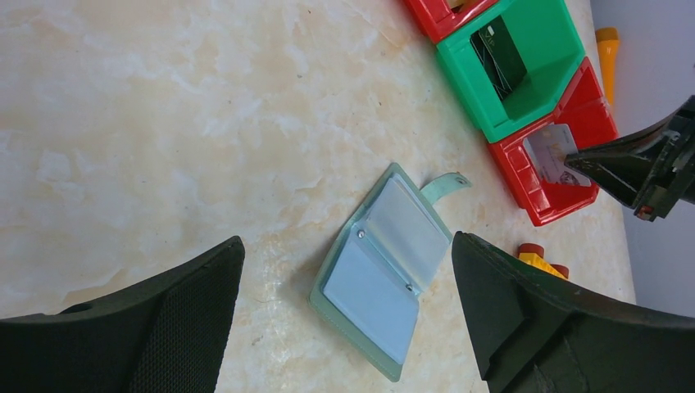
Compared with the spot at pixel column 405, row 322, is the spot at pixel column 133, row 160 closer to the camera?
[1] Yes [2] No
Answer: 1
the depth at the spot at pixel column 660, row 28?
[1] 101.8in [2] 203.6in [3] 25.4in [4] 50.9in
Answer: 3
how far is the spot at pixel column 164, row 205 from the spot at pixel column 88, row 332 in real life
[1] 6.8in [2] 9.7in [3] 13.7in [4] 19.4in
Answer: 1
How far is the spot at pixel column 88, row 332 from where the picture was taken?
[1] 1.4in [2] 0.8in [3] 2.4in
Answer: 3
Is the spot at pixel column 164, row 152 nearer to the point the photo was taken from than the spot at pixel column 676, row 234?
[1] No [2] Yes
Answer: 2
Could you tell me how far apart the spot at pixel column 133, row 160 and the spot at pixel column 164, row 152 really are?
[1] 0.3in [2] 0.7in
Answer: 2
